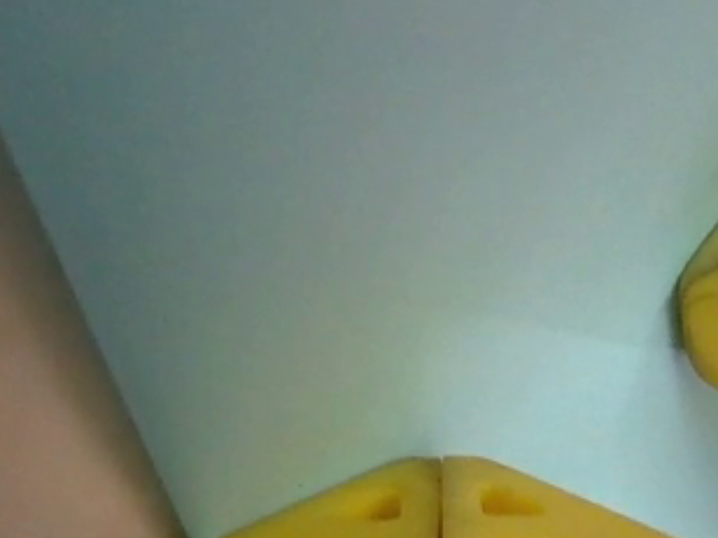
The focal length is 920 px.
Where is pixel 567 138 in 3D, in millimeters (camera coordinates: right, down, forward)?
(23, -15, 100)

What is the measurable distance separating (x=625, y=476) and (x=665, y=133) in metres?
0.046

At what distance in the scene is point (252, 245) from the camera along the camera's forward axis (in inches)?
3.04

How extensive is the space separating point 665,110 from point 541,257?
2.7 cm

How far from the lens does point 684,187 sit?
0.118 m

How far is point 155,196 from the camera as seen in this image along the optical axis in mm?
70

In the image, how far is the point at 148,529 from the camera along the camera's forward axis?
77mm

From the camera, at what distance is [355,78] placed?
3.13 inches

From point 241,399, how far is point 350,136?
0.080ft

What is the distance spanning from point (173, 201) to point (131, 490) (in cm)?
2.3

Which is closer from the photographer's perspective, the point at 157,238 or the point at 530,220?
the point at 157,238

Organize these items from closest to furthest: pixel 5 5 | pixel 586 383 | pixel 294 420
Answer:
1. pixel 5 5
2. pixel 294 420
3. pixel 586 383

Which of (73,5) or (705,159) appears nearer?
(73,5)

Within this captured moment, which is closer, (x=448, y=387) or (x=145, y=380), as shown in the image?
(x=145, y=380)

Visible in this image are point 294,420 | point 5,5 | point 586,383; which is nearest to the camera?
point 5,5

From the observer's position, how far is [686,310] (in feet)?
0.394

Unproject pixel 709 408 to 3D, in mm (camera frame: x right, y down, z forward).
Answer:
(52, 21, 136)

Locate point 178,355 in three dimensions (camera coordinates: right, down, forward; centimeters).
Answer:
(-1.4, 0.7, 7.5)

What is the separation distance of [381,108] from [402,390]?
2.8 cm

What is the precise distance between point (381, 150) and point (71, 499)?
38 millimetres

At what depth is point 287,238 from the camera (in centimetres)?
7.9

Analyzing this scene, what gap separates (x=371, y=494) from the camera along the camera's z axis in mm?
85

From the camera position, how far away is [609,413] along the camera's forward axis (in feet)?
0.388
